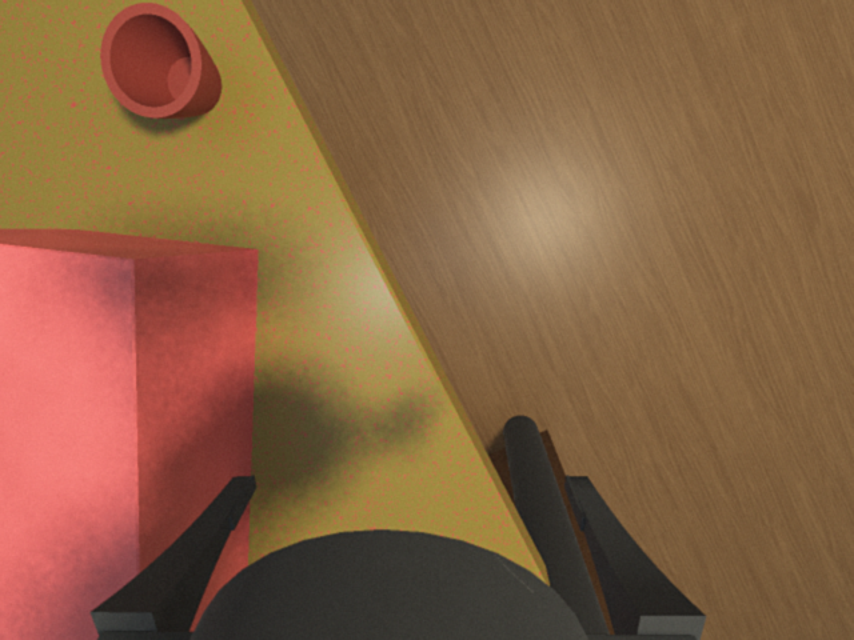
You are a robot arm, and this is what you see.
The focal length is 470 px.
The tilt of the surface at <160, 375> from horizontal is 90 deg.
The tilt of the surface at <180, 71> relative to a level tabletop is 0 deg.
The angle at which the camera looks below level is 78 deg.
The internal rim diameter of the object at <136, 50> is 4 cm.
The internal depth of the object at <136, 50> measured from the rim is 3 cm.
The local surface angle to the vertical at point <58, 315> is 90 deg.
